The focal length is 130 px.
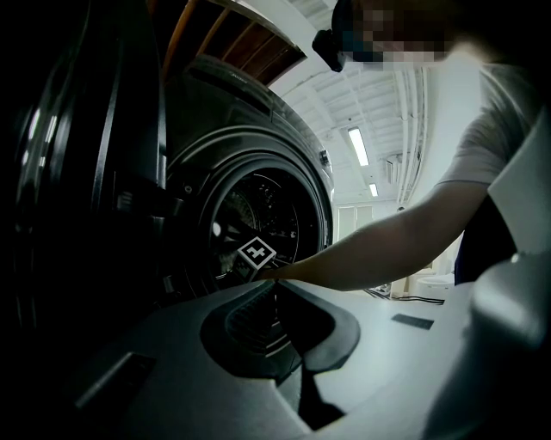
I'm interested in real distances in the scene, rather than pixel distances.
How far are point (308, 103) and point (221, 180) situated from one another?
7.864 feet

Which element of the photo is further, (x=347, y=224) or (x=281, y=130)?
(x=347, y=224)

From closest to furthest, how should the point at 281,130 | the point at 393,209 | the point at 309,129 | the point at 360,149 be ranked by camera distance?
the point at 281,130 < the point at 309,129 < the point at 360,149 < the point at 393,209

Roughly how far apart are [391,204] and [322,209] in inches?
242.33

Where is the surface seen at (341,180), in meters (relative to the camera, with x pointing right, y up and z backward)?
(2.215, 1.225, -3.827)

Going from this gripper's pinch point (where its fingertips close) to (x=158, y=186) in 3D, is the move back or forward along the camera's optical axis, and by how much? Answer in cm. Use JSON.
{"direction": "back", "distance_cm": 2.4}

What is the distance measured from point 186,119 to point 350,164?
3.807 m

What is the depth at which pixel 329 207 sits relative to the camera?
0.420m

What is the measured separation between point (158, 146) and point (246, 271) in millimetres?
264

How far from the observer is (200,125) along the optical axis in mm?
146

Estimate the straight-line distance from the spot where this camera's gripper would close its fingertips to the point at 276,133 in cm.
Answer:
27.2

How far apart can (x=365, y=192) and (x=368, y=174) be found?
1.264 m

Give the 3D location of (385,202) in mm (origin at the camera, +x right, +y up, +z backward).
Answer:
(4745, 655, -4468)

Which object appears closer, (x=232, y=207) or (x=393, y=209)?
(x=232, y=207)

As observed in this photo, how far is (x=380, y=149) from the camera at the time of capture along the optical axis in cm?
220.5

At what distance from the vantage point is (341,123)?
6.211 ft

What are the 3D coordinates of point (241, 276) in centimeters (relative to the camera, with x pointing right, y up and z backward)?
(-7.2, -13.7, -28.4)

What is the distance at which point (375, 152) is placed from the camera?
7.684ft

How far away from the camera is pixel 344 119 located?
5.899 feet

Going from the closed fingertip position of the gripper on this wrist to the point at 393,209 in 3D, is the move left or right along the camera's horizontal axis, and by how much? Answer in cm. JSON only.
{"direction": "right", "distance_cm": 492.6}

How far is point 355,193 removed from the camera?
4.591 meters

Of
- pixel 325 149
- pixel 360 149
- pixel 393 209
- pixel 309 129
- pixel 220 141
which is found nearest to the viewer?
pixel 220 141

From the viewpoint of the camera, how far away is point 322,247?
409 millimetres

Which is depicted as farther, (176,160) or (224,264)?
(224,264)

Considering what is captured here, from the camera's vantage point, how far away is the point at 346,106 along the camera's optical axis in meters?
1.528

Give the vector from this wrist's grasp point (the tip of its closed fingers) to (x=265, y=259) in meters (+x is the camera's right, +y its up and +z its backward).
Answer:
(-0.023, -0.038, -0.169)

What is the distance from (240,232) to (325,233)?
0.464 meters
